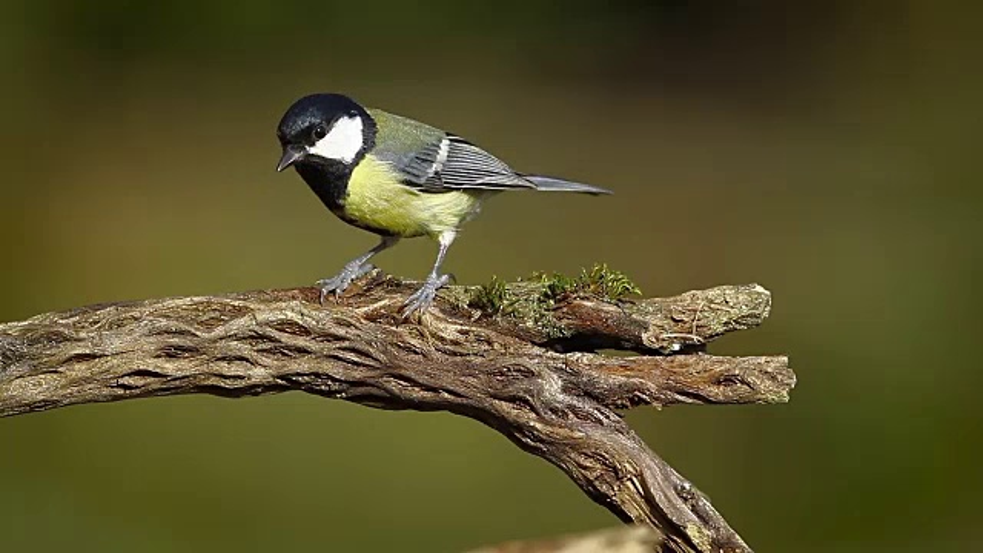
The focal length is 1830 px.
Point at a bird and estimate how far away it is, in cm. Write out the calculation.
Location: (397, 178)
Endpoints: (280, 142), (608, 191)
Span in pixels = √((608 − 280)² + (191 − 142)²) = 332 px
True span ≈ 12.5 cm
Distance from the camera = focal length × true span / span in pixels = 1830 × 12.5 / 332 = 68.9 cm
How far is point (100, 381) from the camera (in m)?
0.580
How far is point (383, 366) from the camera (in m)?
0.590
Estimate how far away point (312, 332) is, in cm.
58.9
